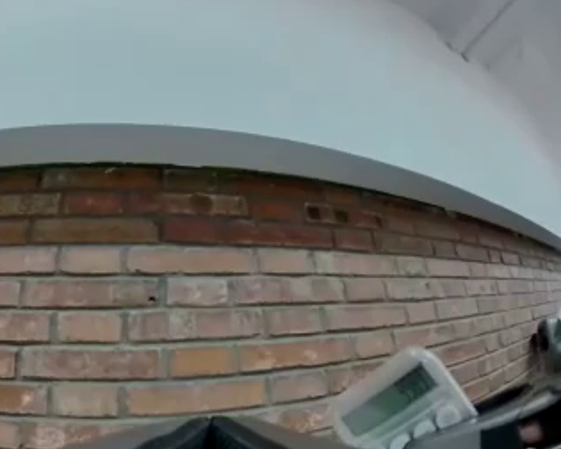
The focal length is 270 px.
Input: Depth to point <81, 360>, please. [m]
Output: 0.289
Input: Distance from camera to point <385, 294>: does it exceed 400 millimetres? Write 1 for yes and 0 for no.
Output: 1
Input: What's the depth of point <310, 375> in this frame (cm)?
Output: 43.7
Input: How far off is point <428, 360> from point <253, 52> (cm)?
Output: 62.8
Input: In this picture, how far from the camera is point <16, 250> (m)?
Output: 0.316
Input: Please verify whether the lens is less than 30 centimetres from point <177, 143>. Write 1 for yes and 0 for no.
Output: 0
